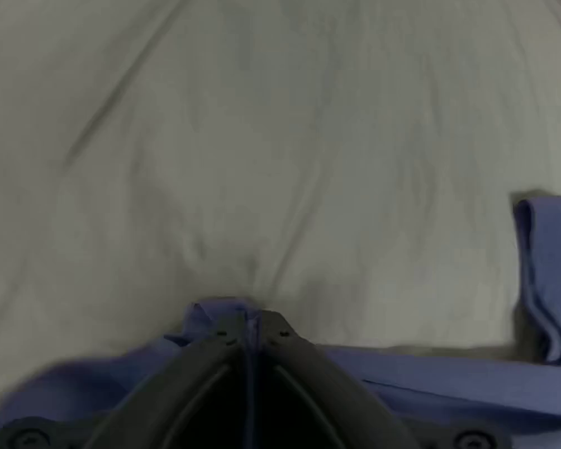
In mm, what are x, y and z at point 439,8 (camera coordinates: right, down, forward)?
(136, -171, 199)

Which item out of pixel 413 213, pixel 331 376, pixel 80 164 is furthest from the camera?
pixel 413 213

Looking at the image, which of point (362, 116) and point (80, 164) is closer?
point (80, 164)

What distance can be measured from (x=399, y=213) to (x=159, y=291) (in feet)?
0.31

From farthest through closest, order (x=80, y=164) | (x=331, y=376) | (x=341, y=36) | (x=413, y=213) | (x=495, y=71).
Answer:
1. (x=495, y=71)
2. (x=341, y=36)
3. (x=413, y=213)
4. (x=80, y=164)
5. (x=331, y=376)

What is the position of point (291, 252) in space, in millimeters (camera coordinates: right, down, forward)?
(4, 10, 108)

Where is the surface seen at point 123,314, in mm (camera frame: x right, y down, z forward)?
(-47, 29, 88)

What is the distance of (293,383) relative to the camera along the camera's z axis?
7.5 cm

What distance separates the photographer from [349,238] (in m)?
0.12

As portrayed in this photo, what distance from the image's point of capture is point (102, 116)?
10.5 centimetres

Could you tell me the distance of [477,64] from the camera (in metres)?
0.18

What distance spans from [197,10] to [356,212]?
129 millimetres

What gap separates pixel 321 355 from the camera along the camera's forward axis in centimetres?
8.5

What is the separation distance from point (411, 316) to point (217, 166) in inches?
3.60

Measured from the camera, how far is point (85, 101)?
0.10m

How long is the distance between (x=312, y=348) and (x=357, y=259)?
0.128ft

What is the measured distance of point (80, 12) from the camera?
0.389ft

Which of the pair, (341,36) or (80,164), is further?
(341,36)

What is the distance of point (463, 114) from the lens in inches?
6.16

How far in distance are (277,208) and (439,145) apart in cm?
9.2

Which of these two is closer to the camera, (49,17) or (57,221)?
(57,221)

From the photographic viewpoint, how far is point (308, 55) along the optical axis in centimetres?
14.0

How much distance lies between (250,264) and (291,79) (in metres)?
0.09
